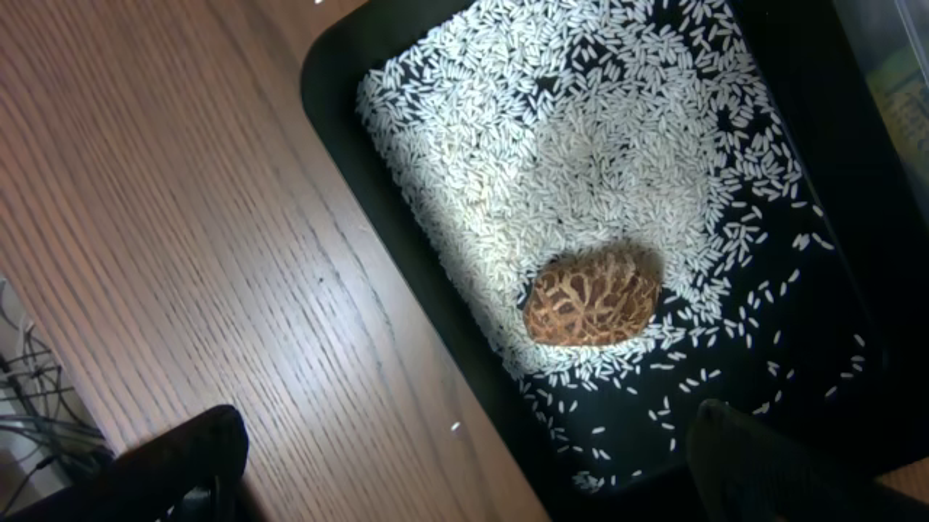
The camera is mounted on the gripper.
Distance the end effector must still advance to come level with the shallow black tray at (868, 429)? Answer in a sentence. Along the gripper's pointing direction, the shallow black tray lies ahead of the fingertips by 95 millimetres.
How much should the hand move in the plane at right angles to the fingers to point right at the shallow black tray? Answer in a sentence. To face the shallow black tray head-on, the hand should translate 192 millimetres to the right and 98 millimetres down.
